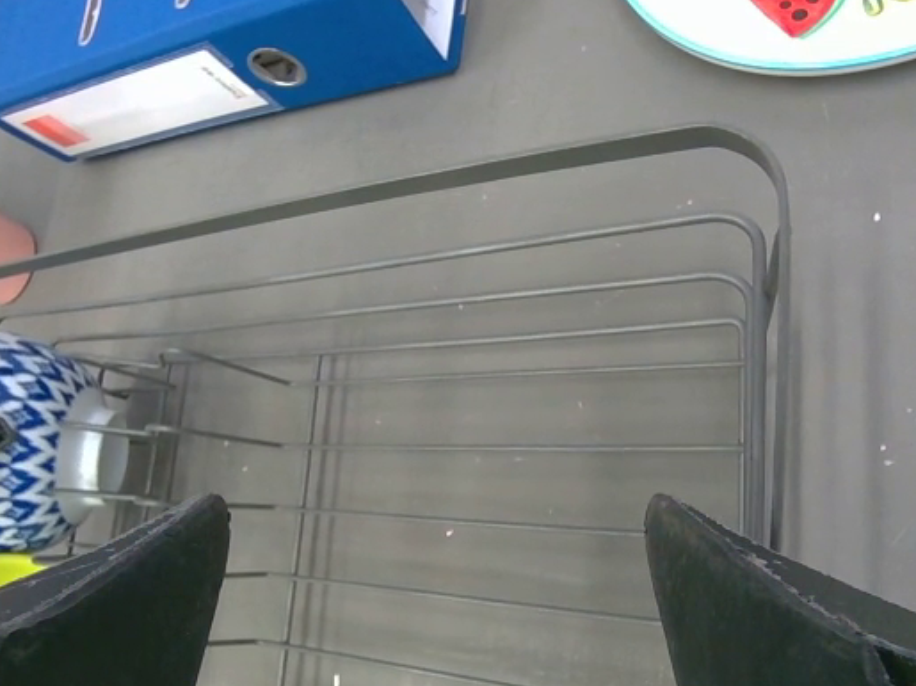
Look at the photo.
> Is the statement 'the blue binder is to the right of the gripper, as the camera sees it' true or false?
false
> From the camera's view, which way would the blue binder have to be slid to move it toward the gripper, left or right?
right
